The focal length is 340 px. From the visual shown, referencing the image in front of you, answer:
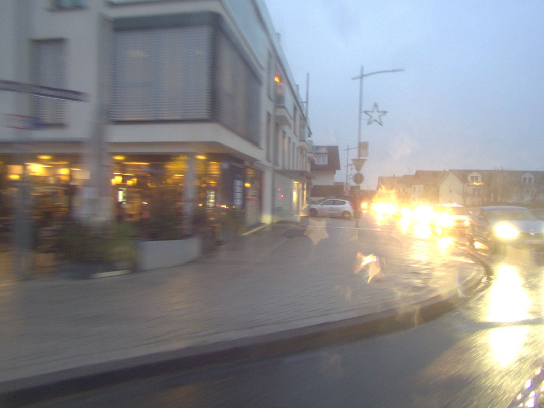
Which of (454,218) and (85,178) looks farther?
(454,218)

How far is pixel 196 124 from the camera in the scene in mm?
8678

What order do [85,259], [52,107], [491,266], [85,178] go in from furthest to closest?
[52,107] → [491,266] → [85,178] → [85,259]

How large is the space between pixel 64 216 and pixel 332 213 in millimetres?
22492

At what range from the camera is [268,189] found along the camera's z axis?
17.8m

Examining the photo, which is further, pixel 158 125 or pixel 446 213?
pixel 446 213

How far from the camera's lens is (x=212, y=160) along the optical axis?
10566mm

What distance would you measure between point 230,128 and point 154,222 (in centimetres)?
355

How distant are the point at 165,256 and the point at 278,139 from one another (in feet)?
48.7

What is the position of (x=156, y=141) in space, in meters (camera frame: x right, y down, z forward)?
(-3.09, -1.61, 9.13)

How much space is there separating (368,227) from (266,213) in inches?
210

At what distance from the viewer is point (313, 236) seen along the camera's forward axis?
13.1 meters

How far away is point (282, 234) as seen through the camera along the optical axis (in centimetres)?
1383

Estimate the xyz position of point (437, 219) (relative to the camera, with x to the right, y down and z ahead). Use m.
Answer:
(10.20, 0.94, 20.70)

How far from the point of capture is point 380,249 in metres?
9.92

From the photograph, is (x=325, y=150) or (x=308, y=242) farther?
(x=325, y=150)

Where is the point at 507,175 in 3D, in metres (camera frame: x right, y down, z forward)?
(46.26, -5.28, 65.29)

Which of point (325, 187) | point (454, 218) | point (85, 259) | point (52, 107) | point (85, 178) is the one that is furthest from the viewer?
point (325, 187)

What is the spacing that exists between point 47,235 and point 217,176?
511cm

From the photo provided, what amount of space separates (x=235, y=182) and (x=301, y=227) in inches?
218

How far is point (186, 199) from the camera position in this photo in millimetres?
9073

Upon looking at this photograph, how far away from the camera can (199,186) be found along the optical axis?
10583mm

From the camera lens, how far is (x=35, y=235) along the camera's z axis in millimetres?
6456
